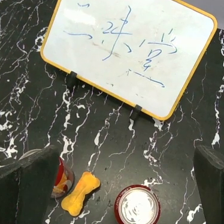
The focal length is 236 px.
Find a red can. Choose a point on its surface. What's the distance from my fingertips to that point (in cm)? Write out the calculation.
Where the fingertips would meet: at (126, 149), depth ≈ 14.9 cm
Red can: at (137, 207), depth ≈ 31.3 cm
Forward = object depth - fingertip depth = 31.3 - 14.9 = 16.4 cm
Right of the fingertips ≈ 0.5 cm
Down from the fingertips ≈ 9.6 cm
Total distance = √(forward² + right² + down²) = √(16.4² + 0.5² + 9.6²) = 19.0 cm
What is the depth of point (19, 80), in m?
0.490
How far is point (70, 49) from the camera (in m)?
0.469
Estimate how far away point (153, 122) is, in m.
0.486
